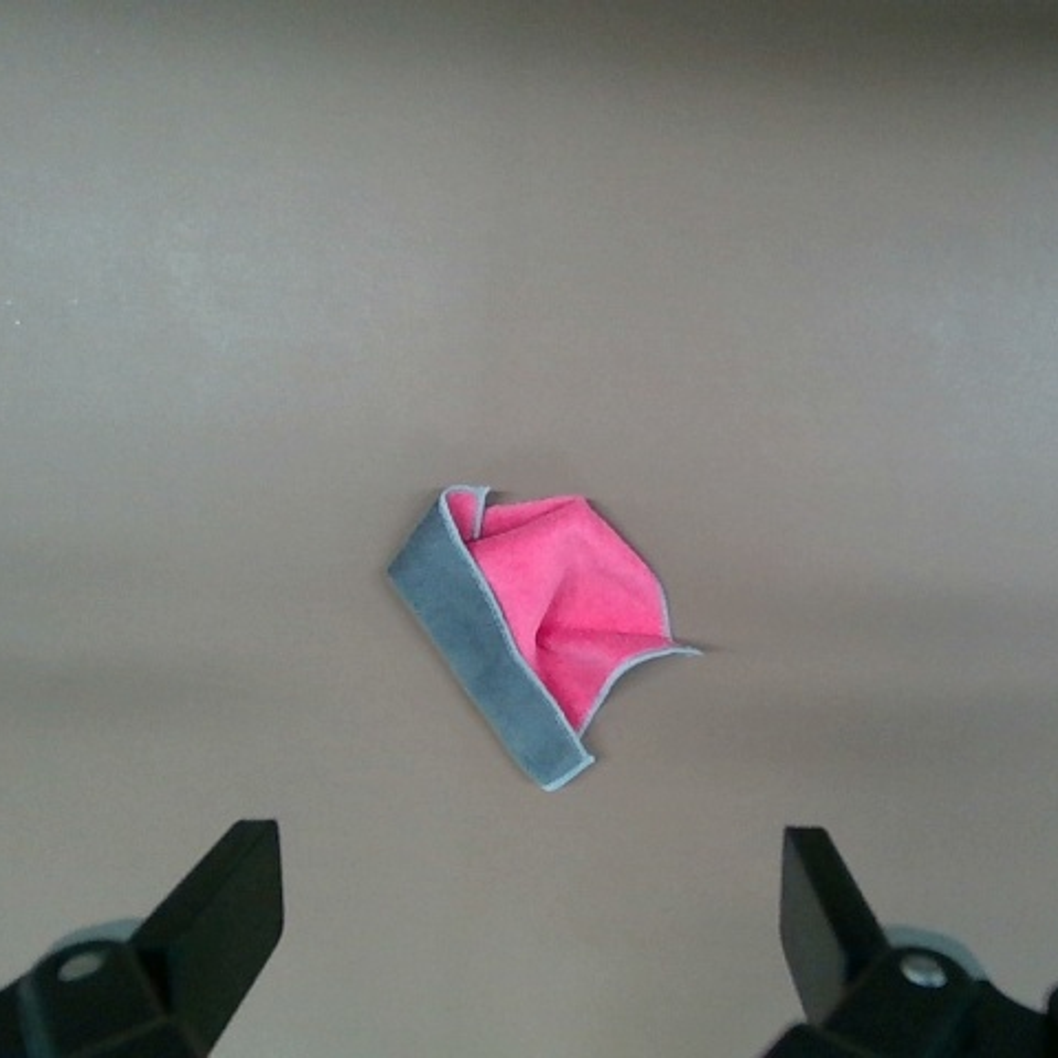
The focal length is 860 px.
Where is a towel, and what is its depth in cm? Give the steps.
Position in the image: (534, 600)
Edges: (457, 486), (605, 697)
Apparent span = sqrt((605 - 457)^2 + (697 - 486)^2) = 258 px
True span ≈ 17.0 cm
Distance from the camera = focal length * true span / apparent span = 860 * 17.0 / 258 = 56.7 cm
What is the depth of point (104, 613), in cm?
57.0
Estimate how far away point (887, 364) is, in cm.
55.6
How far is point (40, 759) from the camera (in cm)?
58.4
